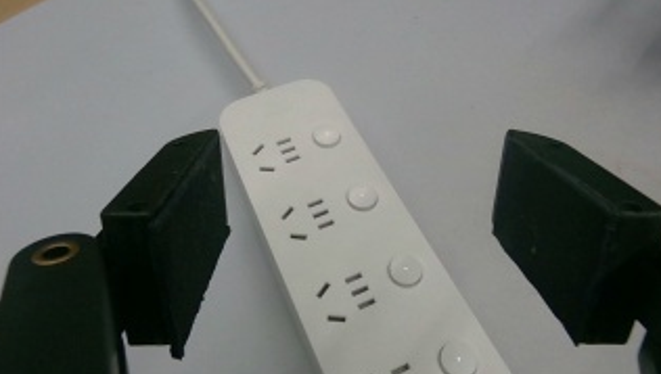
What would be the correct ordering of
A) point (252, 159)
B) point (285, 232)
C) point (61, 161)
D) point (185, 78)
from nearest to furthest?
1. point (285, 232)
2. point (252, 159)
3. point (61, 161)
4. point (185, 78)

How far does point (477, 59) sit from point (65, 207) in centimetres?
28.4

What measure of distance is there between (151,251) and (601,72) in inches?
13.22

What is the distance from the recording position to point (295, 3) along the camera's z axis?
363 millimetres

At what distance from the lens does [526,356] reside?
21.0 centimetres

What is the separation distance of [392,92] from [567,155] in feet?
0.720

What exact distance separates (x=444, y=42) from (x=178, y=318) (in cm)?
30.4

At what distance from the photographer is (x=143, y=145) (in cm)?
28.3

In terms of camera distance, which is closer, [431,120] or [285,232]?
[285,232]

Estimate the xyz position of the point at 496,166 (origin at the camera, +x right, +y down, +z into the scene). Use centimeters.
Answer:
(9.9, -1.3, 27.1)

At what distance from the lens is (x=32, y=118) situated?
29.7cm

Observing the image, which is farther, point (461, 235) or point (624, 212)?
point (461, 235)

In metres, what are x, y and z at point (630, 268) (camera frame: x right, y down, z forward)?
(0.051, 0.014, 0.077)

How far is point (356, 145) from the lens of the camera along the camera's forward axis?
0.242 m

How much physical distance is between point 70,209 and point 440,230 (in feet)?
0.686

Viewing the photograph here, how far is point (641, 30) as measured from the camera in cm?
33.8

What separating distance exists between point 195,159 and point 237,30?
0.280m

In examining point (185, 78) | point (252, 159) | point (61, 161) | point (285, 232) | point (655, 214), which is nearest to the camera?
point (655, 214)

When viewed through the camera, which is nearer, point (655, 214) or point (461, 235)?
point (655, 214)

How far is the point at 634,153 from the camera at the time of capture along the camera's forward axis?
27.4 cm

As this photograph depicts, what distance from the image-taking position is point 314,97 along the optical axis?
26.1 cm

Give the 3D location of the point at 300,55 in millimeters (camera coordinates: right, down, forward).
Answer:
(-22, -96, 328)

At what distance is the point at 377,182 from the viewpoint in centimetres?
22.8
